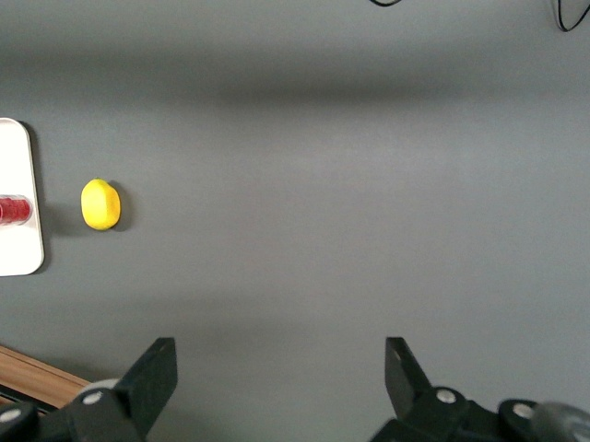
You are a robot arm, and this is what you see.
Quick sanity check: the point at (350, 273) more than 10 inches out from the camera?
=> yes
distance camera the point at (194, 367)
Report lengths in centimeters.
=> 62.0 centimeters
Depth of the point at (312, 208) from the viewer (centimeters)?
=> 58.8 centimeters
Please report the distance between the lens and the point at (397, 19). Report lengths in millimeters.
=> 555 millimeters
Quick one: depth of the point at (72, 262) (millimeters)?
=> 593 millimeters
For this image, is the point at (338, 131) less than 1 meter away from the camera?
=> yes
